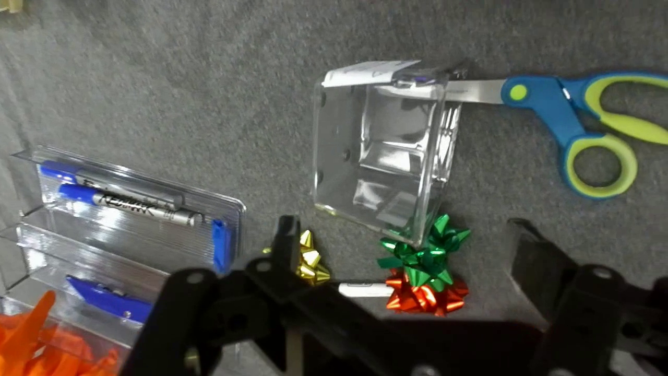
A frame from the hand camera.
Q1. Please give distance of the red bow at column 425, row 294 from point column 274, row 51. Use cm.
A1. Approximately 23.0 centimetres.

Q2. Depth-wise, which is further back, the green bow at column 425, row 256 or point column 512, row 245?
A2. The green bow at column 425, row 256 lies farther out.

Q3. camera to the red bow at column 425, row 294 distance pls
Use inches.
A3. Estimated at 12.2 inches.

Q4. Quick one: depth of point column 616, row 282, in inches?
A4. Around 4.4 inches.

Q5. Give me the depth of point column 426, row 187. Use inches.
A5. 8.2 inches from the camera.

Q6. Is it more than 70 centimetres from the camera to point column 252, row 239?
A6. no

